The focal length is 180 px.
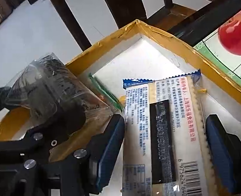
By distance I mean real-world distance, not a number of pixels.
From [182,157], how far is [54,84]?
110 mm

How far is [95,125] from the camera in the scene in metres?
0.15

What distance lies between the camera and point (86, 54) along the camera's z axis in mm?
191

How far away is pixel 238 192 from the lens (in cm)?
6.0

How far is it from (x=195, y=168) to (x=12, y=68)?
89.96 inches

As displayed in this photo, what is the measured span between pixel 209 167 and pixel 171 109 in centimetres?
4.7

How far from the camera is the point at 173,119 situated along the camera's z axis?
0.12 metres

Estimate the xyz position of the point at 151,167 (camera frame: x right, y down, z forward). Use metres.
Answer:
(0.017, 0.042, 0.105)

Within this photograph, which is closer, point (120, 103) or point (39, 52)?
point (120, 103)

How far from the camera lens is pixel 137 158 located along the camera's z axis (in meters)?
0.11

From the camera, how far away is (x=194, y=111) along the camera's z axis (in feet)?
0.38

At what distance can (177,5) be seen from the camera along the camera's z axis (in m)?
0.63

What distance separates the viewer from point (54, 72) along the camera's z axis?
15.3 cm

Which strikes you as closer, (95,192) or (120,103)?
(95,192)

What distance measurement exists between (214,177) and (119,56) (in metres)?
0.17

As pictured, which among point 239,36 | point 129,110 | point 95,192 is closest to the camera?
point 95,192

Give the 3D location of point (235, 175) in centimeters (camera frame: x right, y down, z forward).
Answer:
(4.7, 3.6, 6.3)

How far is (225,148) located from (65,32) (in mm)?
1926

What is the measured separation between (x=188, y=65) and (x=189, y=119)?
0.208ft

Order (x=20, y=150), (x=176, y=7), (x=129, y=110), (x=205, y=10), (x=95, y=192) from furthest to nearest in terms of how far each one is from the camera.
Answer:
1. (x=176, y=7)
2. (x=205, y=10)
3. (x=129, y=110)
4. (x=20, y=150)
5. (x=95, y=192)

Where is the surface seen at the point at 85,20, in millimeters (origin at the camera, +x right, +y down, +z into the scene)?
(-388, -765, 1732)

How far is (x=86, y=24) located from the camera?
168.1cm
